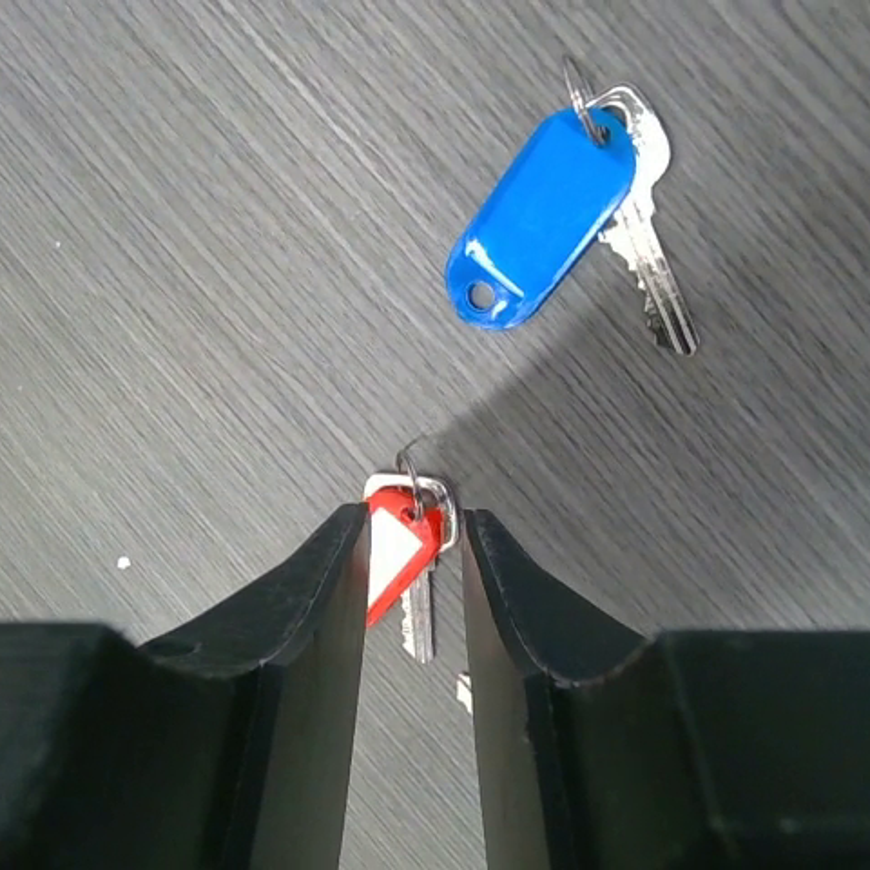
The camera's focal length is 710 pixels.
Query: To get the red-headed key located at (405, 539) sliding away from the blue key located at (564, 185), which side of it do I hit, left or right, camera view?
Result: Right.
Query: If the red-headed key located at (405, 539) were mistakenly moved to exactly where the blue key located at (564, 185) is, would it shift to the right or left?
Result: Right.
